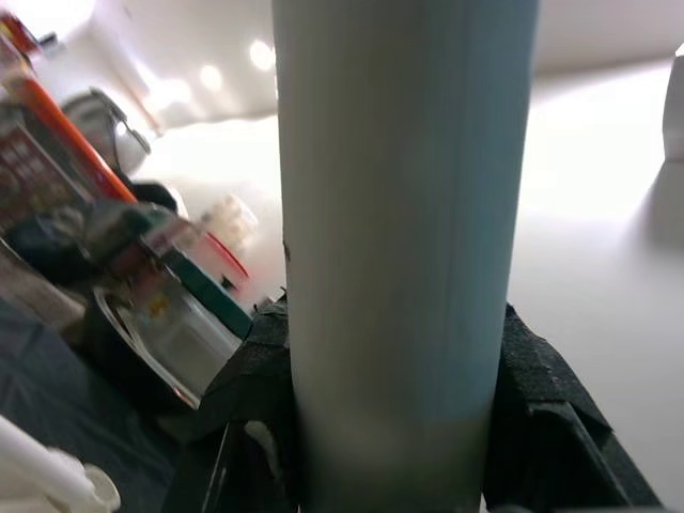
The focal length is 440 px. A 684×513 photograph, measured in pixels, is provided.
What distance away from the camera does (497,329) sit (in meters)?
0.061

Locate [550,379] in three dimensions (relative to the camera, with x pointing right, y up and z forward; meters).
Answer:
(0.029, -0.018, 0.062)

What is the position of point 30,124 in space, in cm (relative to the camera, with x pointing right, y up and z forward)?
(-68.1, 28.3, 94.1)

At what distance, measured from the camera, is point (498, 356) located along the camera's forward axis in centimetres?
6.4

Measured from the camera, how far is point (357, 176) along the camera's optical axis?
0.175 ft

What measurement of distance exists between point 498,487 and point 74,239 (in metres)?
1.138

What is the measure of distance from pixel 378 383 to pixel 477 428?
0.060ft

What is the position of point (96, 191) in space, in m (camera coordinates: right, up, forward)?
(-0.581, 0.148, 1.018)

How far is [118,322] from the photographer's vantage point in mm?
910

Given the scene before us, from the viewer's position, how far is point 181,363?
0.865 m

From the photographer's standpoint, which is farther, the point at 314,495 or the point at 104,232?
the point at 104,232

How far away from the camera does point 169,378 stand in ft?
2.751

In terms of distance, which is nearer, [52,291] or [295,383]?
[295,383]

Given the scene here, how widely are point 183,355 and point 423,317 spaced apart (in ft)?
2.933

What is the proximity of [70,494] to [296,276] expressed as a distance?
0.466 meters

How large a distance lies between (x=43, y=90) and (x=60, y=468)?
0.888 meters

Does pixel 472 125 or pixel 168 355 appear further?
pixel 168 355

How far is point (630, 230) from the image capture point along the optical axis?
0.890 meters

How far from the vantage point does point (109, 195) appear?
40.65 inches

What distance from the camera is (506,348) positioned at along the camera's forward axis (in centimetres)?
6.8

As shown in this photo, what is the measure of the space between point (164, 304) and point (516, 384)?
96.3 centimetres
